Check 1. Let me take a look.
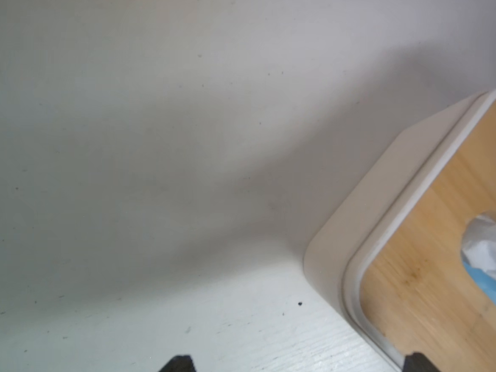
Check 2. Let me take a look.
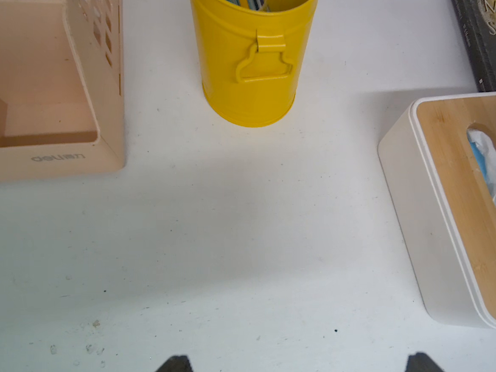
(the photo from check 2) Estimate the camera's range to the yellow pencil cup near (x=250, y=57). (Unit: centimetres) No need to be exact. 20 centimetres
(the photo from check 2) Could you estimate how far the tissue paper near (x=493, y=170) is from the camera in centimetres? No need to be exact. 20 centimetres
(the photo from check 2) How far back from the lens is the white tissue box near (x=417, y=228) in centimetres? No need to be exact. 22 centimetres
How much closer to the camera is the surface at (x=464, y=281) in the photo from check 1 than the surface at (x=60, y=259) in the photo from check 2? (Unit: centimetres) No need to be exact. 13 centimetres
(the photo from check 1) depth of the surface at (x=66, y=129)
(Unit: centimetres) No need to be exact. 17 centimetres
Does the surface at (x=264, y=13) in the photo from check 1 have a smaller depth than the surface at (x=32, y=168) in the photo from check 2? Yes
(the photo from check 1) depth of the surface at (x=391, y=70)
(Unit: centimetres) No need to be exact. 18 centimetres
